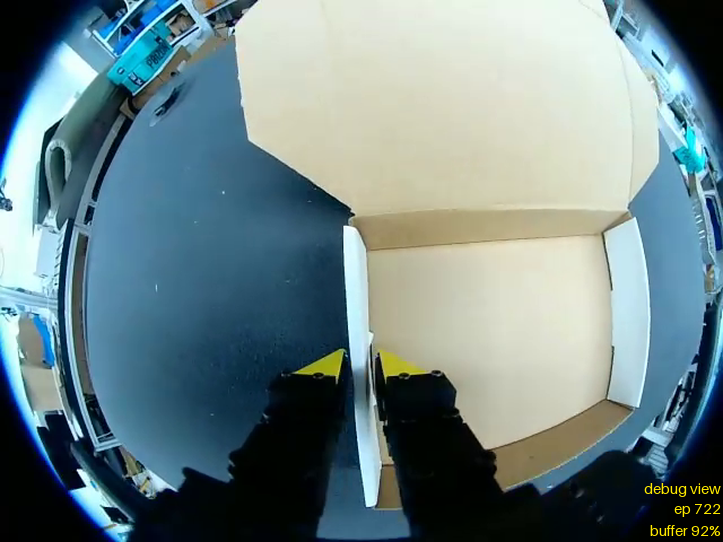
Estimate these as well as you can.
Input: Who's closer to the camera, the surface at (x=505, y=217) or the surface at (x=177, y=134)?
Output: the surface at (x=505, y=217)
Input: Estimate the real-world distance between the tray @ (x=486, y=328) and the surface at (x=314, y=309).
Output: 0.095 metres
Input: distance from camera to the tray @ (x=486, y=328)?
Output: 0.111 metres
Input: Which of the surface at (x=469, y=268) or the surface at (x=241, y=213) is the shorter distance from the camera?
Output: the surface at (x=469, y=268)
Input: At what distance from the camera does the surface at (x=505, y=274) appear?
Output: 0.113 metres
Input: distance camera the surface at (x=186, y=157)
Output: 0.175 metres
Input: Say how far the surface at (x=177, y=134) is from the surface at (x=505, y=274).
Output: 0.351 metres
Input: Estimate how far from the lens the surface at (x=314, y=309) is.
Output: 0.130 metres
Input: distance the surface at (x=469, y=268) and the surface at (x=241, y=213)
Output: 0.149 metres
